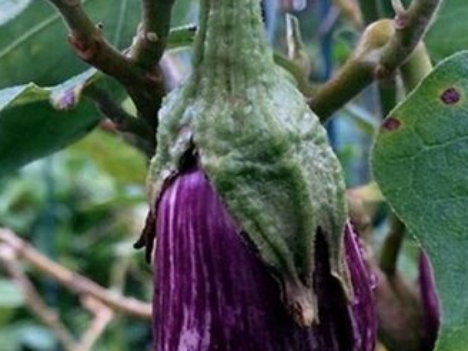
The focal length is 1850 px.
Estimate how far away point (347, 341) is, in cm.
49.7
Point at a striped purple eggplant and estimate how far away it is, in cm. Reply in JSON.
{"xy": [253, 348], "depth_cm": 48.5}
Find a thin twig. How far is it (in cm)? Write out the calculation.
Position in the image: (123, 120)
Edges: (86, 87), (154, 149)
Apparent span = sqrt((154 - 86)^2 + (149 - 87)^2) = 92 px
Physical span: about 2.7 cm
Distance = focal length * physical span / apparent span = 1850 * 2.7 / 92 = 54.3 cm
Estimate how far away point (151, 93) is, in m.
0.527
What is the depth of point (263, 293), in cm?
48.5
